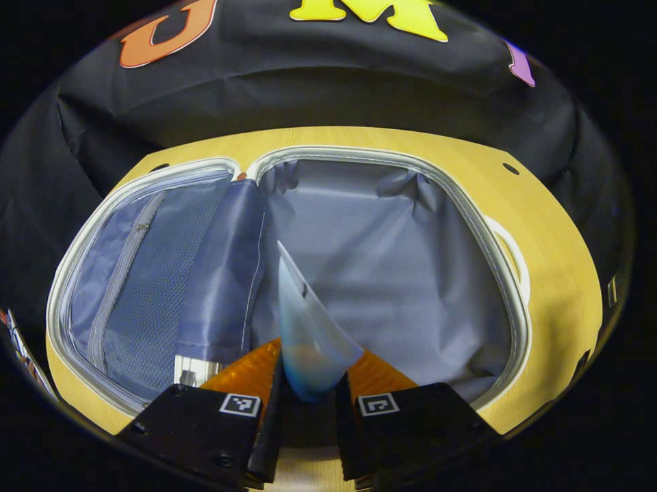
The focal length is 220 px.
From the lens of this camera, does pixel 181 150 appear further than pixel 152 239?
Yes

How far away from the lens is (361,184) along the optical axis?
24.2 centimetres

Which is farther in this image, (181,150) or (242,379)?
(181,150)

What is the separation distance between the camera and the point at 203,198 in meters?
0.186

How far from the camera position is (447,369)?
13.6cm

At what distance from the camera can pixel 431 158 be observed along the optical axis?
0.363 metres

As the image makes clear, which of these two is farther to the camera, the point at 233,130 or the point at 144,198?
the point at 233,130

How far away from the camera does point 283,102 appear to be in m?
0.357

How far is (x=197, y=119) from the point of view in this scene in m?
0.344

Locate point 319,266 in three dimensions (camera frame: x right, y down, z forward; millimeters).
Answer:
(-8, 21, 196)

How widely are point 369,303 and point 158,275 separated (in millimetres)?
178

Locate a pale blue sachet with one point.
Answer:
[307, 329]

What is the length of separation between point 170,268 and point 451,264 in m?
0.246

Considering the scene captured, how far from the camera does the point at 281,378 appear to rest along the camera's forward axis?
9.2cm

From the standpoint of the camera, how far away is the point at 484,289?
14.5cm

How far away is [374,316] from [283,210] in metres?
0.149

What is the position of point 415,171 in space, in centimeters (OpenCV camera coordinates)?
(10.1, -9.7, 22.0)

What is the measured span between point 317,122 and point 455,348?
0.512 m

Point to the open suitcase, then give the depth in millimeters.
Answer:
(356,239), 217 millimeters
